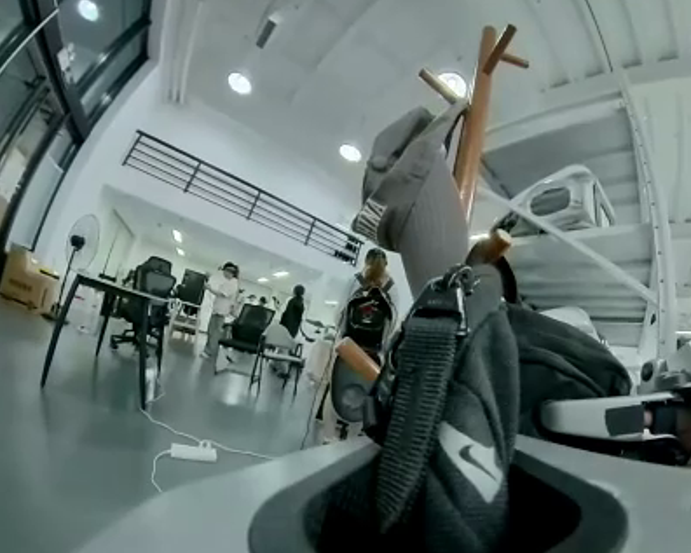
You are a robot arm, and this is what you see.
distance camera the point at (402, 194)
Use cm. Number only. 23.6
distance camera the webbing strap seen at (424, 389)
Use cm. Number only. 8.2
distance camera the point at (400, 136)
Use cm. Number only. 28.9
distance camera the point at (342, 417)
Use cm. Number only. 139.6
